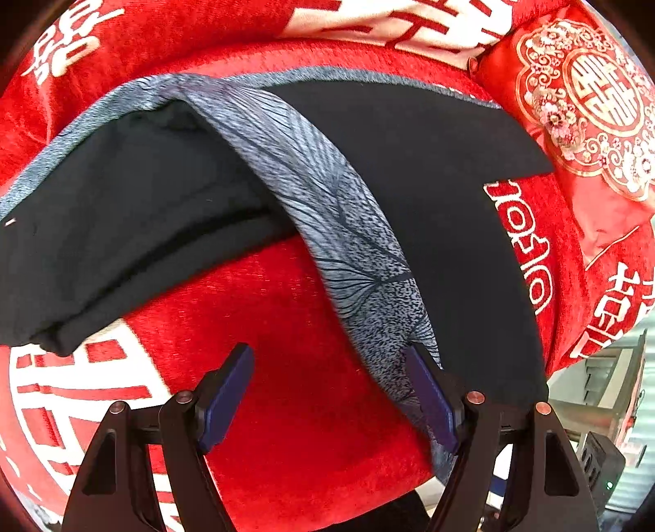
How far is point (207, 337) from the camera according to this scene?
0.134 m

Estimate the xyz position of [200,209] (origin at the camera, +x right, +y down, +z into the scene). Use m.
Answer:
(-0.080, -0.043, 0.138)

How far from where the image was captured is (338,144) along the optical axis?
0.164 metres

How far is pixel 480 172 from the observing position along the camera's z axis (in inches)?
7.73

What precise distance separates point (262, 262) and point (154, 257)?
0.230ft

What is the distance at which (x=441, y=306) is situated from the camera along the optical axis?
0.157m

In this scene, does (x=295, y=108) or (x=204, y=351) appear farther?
(x=295, y=108)

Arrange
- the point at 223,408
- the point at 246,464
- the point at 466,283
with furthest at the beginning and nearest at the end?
the point at 466,283, the point at 246,464, the point at 223,408

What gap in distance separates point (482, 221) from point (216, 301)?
210mm

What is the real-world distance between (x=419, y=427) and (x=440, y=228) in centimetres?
14.3

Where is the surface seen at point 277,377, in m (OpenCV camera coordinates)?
(-0.031, 0.058, 0.139)

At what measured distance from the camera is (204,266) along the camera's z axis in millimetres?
134

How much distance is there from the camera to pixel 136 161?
0.136 meters

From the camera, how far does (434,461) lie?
142 millimetres

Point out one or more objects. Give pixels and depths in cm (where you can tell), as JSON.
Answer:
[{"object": "black pants", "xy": [430, 172], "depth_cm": 17.8}, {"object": "grey-blue patterned side band", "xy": [327, 204]}, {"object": "red bedspread", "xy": [294, 368], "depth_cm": 14.2}, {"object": "red embroidered pillow", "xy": [593, 114]}]

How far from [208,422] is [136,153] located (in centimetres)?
19.8

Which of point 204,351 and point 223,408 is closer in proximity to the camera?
point 223,408

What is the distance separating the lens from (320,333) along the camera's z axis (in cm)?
14.8
